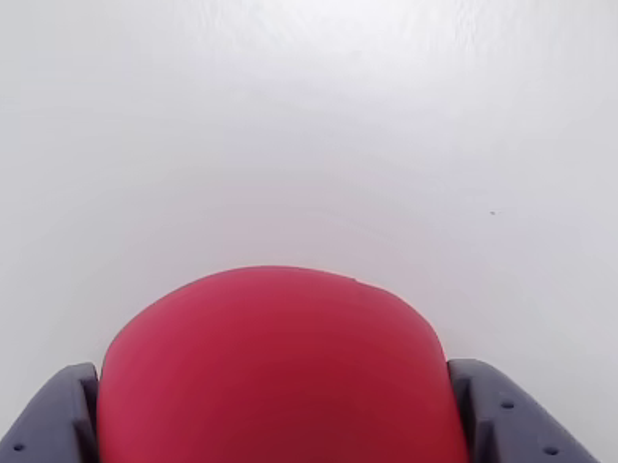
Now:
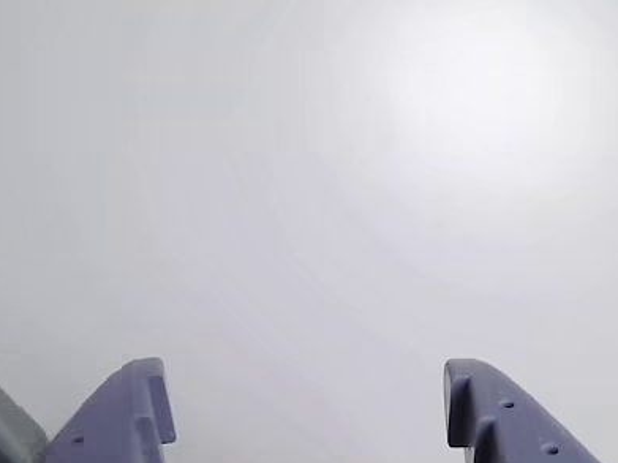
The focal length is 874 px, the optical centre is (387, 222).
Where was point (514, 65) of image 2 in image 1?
out of view
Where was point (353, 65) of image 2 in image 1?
out of view
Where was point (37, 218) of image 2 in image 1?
out of view
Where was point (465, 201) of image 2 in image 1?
[83, 194]
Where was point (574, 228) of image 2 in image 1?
[276, 174]
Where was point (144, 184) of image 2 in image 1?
out of view
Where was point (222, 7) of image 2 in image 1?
out of view
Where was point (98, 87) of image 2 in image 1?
out of view
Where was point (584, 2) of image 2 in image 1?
out of view
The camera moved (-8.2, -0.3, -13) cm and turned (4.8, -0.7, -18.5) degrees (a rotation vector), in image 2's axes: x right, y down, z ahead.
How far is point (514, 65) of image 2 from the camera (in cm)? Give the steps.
Same point in image 1: out of view, so can't triangulate
Estimated depth ≈ 29.7 cm
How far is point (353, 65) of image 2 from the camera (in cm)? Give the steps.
Same point in image 1: out of view, so can't triangulate
Estimated depth ≈ 29.6 cm
